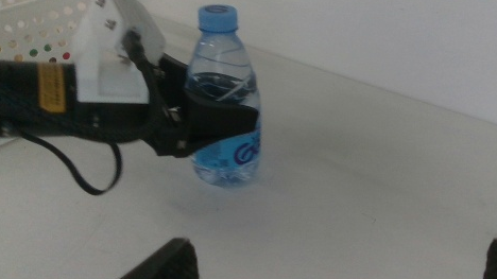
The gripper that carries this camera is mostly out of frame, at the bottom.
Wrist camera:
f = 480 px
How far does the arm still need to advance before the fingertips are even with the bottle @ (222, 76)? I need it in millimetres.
288
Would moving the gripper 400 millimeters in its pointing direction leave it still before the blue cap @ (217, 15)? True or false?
False.
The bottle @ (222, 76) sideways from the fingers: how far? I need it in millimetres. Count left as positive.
+86
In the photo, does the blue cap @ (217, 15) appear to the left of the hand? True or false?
True.
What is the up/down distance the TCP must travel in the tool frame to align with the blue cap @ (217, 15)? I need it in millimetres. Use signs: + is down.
-33
